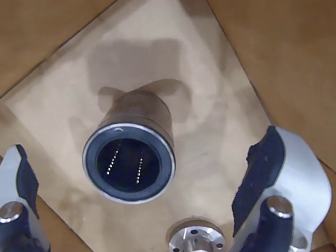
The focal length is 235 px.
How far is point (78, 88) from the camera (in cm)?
18.0
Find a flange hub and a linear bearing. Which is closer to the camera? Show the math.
Flange hub: at (195, 249), depth: about 20.9 cm
Linear bearing: at (131, 163), depth: about 13.5 cm
Compare the depths: 13.5 < 20.9
Answer: linear bearing
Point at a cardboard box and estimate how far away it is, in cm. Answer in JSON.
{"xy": [307, 6], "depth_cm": 6.2}
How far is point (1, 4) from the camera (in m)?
0.072
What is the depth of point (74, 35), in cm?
16.4
